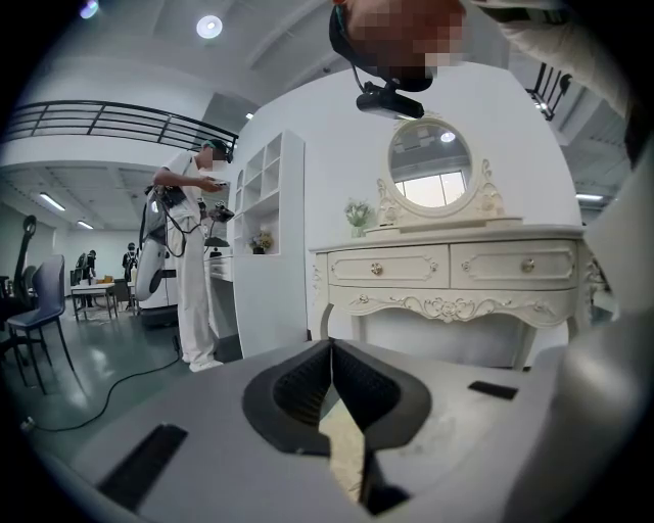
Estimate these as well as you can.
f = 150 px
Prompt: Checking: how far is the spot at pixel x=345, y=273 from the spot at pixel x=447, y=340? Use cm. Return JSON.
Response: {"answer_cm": 73.6}

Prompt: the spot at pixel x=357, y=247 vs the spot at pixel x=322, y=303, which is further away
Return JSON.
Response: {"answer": "spot at pixel x=322, y=303"}

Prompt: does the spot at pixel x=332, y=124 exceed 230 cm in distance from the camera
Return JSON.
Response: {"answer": false}

